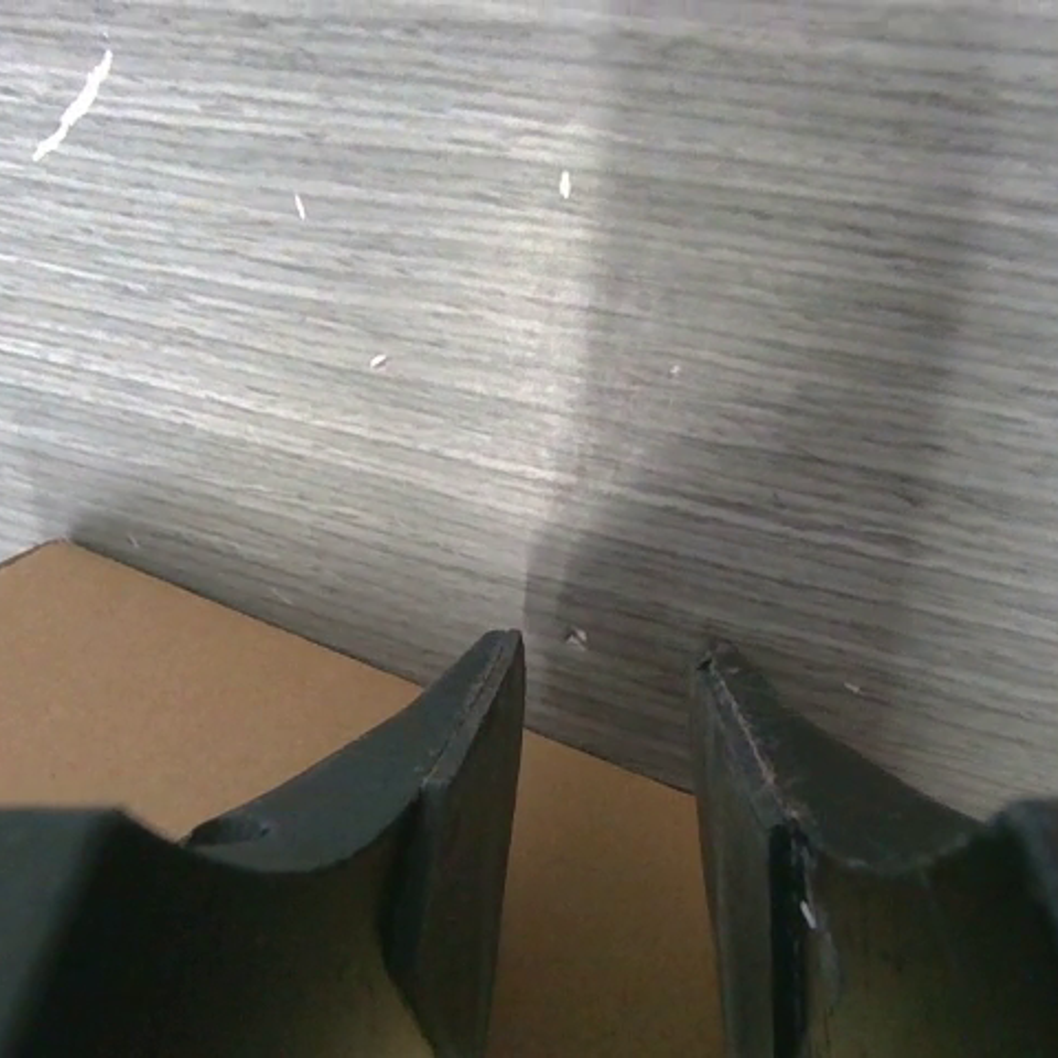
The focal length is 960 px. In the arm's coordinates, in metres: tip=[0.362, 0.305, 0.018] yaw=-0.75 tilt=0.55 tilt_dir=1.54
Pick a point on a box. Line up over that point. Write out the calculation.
Box: at (65, 684)
Where the gripper would land: (618, 633)
Offset right in the picture ≈ -0.087 m
Offset up in the picture ≈ -0.010 m
Picture right, in the arm's axes = (cos(yaw), sin(yaw)) = (cos(-0.75), sin(-0.75)) = (0.732, -0.682)
Picture up, in the arm's axes = (-sin(yaw), cos(yaw)) = (0.682, 0.732)
Move = offset right · picture right + offset up · picture up = -0.087 · (0.732, -0.682) + (-0.010) · (0.682, 0.732) = (-0.071, 0.052) m
Target = tip + move = (0.362, 0.305) + (-0.071, 0.052) = (0.291, 0.357) m
Length of the move = √((-0.071)² + 0.052²) = 0.088 m
Lined up before moving (within 0.02 m)? 0.088 ≥ 0.02, so no
